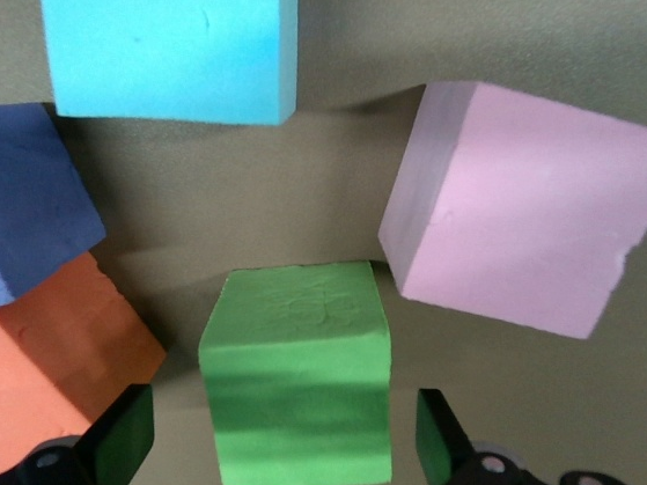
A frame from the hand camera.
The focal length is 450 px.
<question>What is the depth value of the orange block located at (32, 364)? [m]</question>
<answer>Maybe 0.142 metres.</answer>
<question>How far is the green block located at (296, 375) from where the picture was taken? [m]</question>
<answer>It's about 0.141 metres away.</answer>
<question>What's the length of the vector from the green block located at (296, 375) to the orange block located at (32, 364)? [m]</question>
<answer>Somewhere around 0.086 metres.</answer>
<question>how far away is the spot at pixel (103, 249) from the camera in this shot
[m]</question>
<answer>The depth is 0.191 metres.</answer>
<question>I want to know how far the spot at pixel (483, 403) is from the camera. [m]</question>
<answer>It's roughly 0.215 metres from the lens.</answer>
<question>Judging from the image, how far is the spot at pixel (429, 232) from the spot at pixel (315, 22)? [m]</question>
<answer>Roughly 0.090 metres.</answer>
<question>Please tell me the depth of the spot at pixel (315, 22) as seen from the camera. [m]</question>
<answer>Close to 0.160 metres.</answer>
